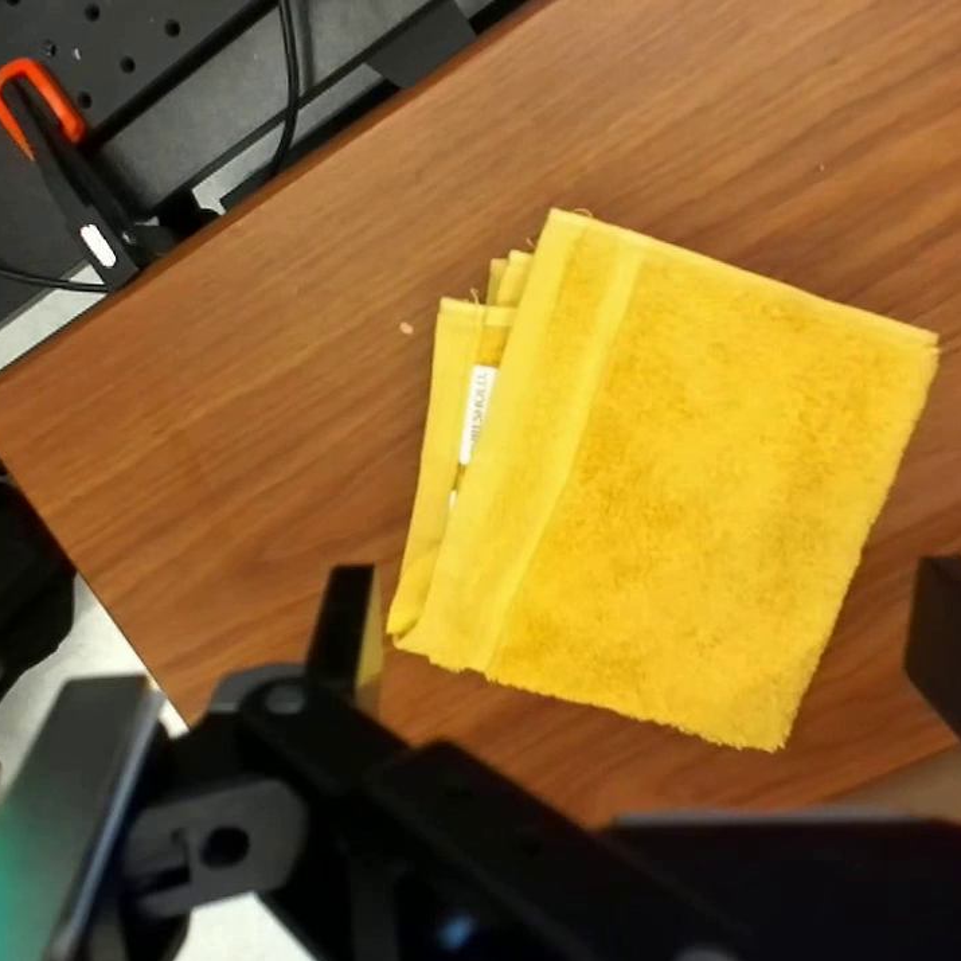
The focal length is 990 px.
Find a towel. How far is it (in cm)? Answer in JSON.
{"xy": [682, 472], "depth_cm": 39.5}
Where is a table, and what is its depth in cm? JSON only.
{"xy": [225, 444], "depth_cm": 43.2}
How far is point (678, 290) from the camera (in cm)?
37.7
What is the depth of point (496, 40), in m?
0.374
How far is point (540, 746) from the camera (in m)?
0.456
